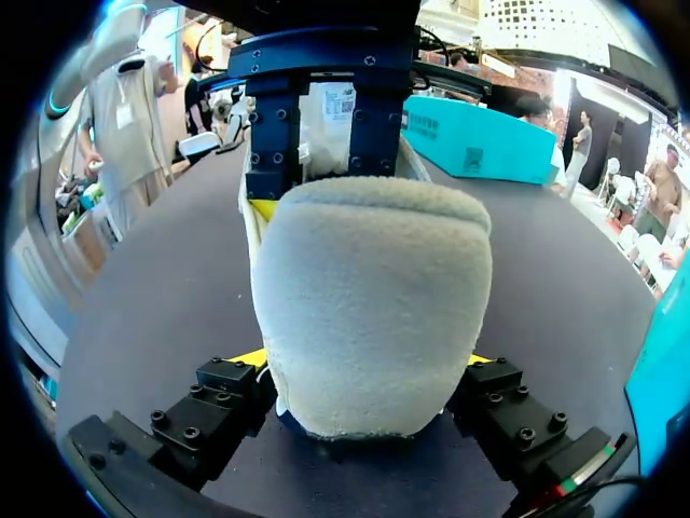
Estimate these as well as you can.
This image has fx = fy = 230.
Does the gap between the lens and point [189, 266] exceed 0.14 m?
yes
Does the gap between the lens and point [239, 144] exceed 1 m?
no
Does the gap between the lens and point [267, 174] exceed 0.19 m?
no
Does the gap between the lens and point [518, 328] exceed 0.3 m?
no
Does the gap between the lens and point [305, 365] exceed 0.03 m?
yes
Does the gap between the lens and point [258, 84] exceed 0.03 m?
yes
